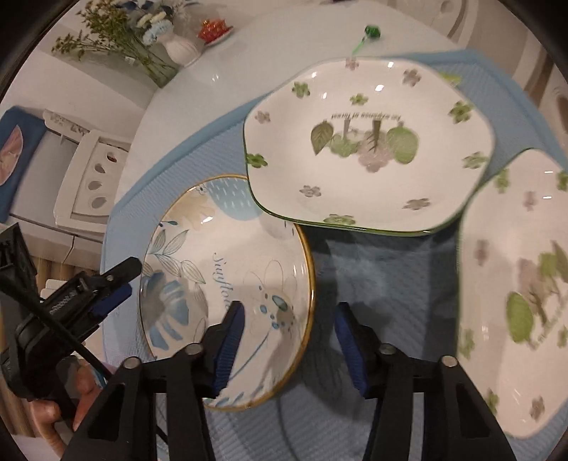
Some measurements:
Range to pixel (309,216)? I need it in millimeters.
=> 113 millimeters
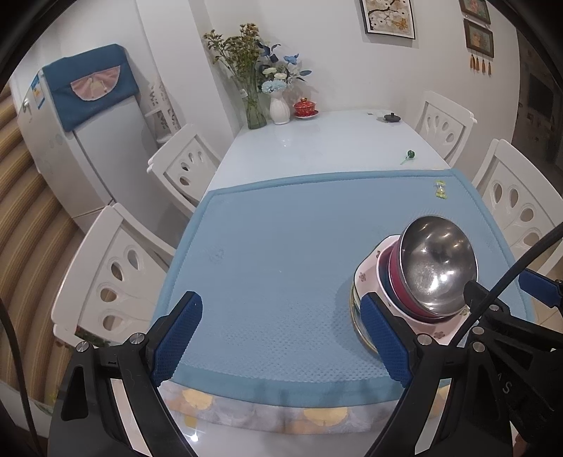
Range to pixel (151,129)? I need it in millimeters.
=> 998 millimeters
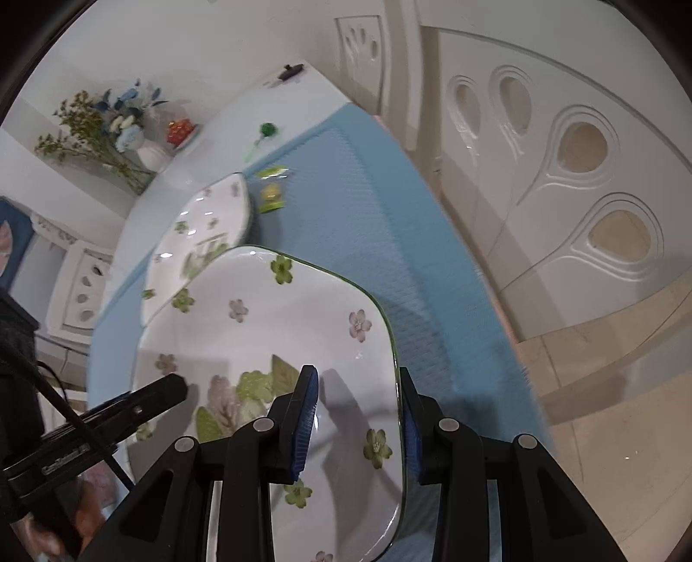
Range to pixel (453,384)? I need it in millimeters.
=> 128 millimeters
